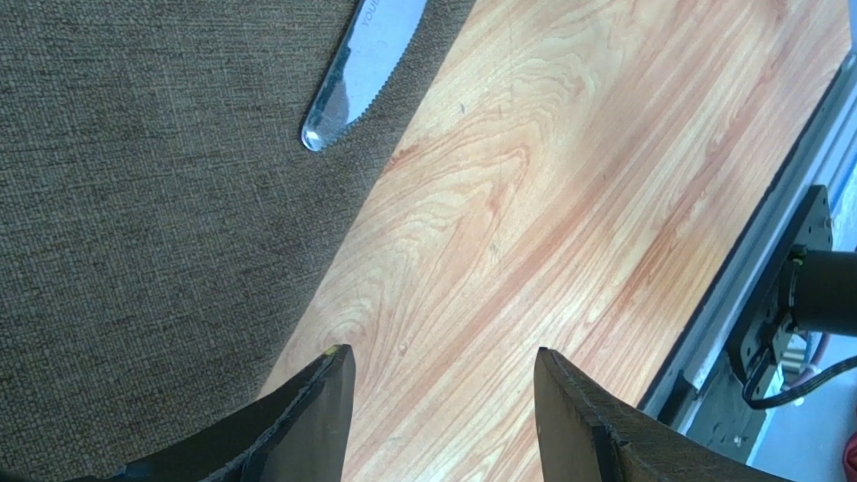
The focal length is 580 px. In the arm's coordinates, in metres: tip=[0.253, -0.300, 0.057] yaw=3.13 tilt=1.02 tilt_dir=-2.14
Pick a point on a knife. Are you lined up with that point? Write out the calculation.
Knife: at (392, 33)
Spot straight below the gripper: (343, 341)
Gap right in the image ≈ 0.013 m
Gap up in the image ≈ 0.098 m
Image right, in the arm's axes = (cos(yaw), sin(yaw)) = (cos(3.13), sin(3.13)) = (-1.000, 0.012)
Image up, in the arm's axes = (-sin(yaw), cos(yaw)) = (-0.012, -1.000)
Move = gap right × image right + gap up × image up = 0.013 × (-1.000, 0.012) + 0.098 × (-0.012, -1.000) = (-0.014, -0.098) m
Goal = tip + move = (0.253, -0.300) + (-0.014, -0.098) = (0.239, -0.398) m
Length of the move = √((-0.014)² + (-0.098)²) = 0.099 m
Lined up (within 0.02 m)? 0.099 ≥ 0.02, so no
